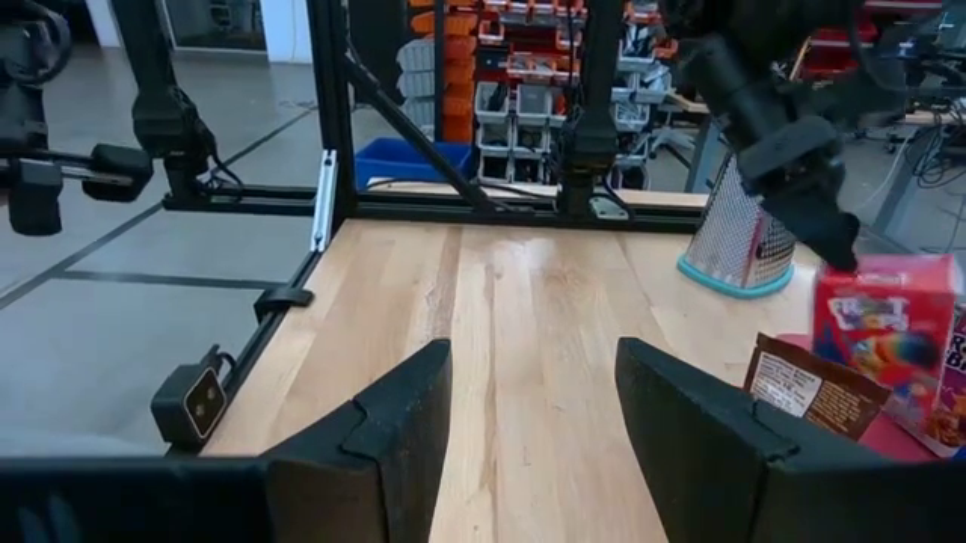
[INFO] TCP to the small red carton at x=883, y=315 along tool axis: 217 millimeters
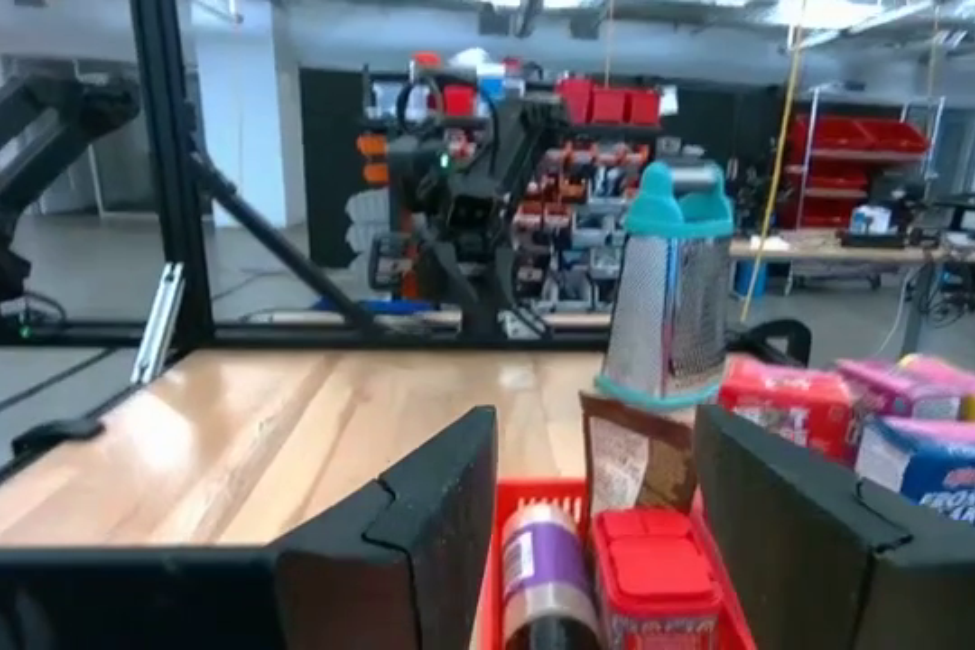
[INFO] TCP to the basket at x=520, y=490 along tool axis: 203 millimeters
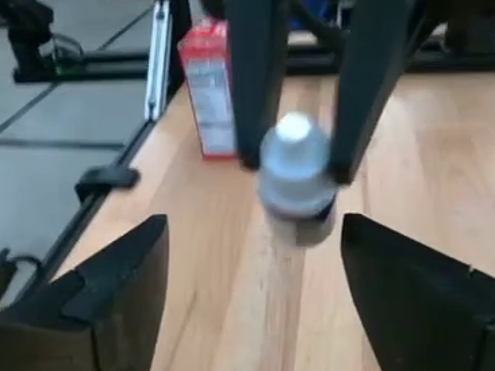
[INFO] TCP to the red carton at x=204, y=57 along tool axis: 283 millimeters
